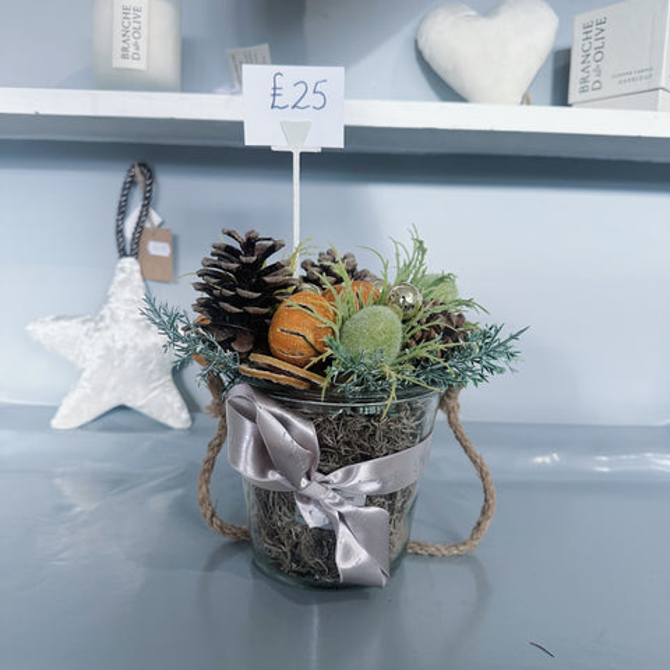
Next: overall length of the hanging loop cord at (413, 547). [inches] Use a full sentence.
The physical length of the hanging loop cord at (413, 547) comes to roughly 8.9 inches.

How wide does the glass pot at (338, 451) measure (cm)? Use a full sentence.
Edge to edge, the glass pot at (338, 451) spans 16.9 centimeters.

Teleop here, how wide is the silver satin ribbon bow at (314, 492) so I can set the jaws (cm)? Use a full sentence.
The silver satin ribbon bow at (314, 492) measures 10.2 centimeters across.

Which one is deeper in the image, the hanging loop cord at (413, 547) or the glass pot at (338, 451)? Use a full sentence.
Between the glass pot at (338, 451) and the hanging loop cord at (413, 547), the more distant from the lens is the hanging loop cord.

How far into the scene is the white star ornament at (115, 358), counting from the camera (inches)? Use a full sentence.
Relative to the camera, the white star ornament at (115, 358) sits at a depth of 37.7 inches.

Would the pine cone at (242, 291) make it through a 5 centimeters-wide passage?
no

